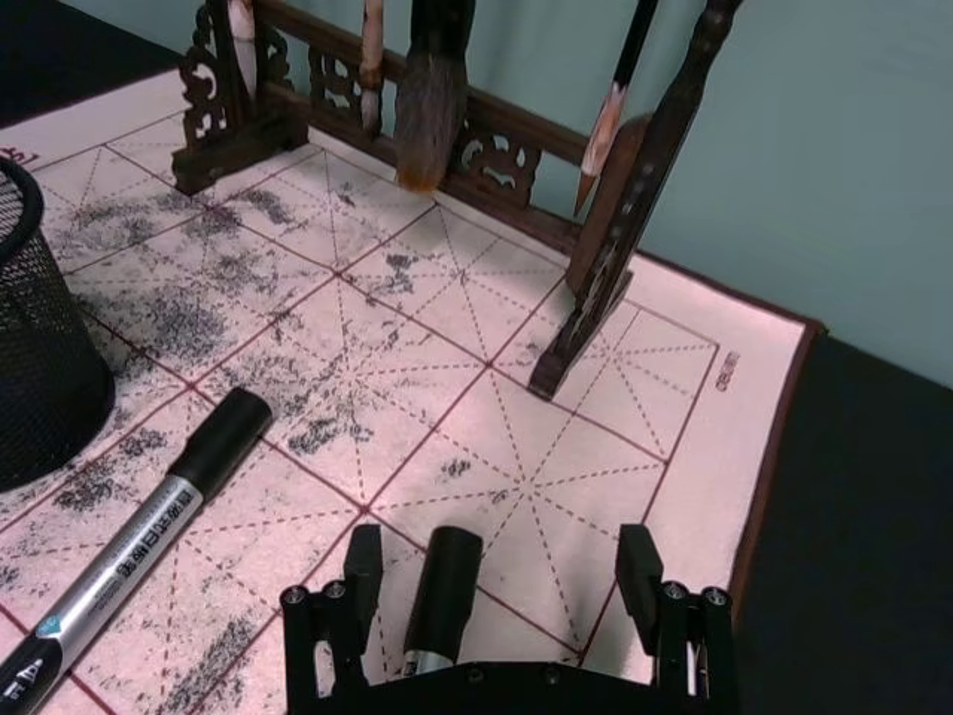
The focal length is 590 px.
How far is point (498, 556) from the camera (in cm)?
23.3
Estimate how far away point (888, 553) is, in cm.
25.8
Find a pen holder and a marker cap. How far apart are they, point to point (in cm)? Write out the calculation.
Pen holder: at (37, 358), depth ≈ 20.3 cm
Marker cap: at (442, 578), depth ≈ 20.6 cm
Gap in the image plane ≈ 16.1 cm
Depth gap = 20.6 - 20.3 = 0.3 cm
Distance = √(gap in the image plane² + depth gap²) = √(16.1² + 0.3²) = 16.1 cm
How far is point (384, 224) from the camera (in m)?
0.365
